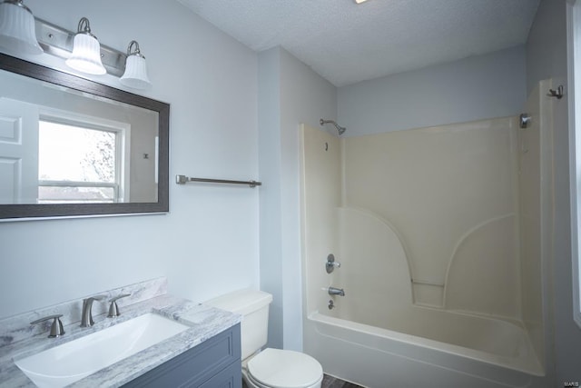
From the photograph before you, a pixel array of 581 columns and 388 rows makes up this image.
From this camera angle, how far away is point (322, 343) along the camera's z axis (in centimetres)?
216

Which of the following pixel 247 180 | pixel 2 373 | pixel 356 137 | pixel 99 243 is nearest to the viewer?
pixel 2 373

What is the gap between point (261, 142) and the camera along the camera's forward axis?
217cm

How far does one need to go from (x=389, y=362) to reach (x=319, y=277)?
80 cm

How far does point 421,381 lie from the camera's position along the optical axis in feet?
5.74

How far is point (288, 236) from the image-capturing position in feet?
7.04

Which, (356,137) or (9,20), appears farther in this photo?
(356,137)

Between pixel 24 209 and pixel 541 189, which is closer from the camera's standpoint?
pixel 24 209

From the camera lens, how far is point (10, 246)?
3.36ft

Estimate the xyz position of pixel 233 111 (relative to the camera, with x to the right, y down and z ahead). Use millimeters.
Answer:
(-398, -579, 1984)

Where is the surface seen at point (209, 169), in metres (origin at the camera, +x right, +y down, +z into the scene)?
(-0.52, -0.16, 1.80)

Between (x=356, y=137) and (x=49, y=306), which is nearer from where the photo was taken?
(x=49, y=306)

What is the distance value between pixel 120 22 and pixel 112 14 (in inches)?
1.6

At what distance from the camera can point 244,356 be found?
1.72 meters

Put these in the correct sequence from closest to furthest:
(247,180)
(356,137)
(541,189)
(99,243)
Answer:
1. (99,243)
2. (541,189)
3. (247,180)
4. (356,137)

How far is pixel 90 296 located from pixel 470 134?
278 centimetres

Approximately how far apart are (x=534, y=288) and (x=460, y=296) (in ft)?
2.13

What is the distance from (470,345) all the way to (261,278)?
1.68 metres

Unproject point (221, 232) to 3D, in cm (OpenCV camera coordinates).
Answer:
(-46, 25, 186)

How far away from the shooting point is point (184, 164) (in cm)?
165

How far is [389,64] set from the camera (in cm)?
246

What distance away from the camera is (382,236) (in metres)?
2.61

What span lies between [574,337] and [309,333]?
1546 mm
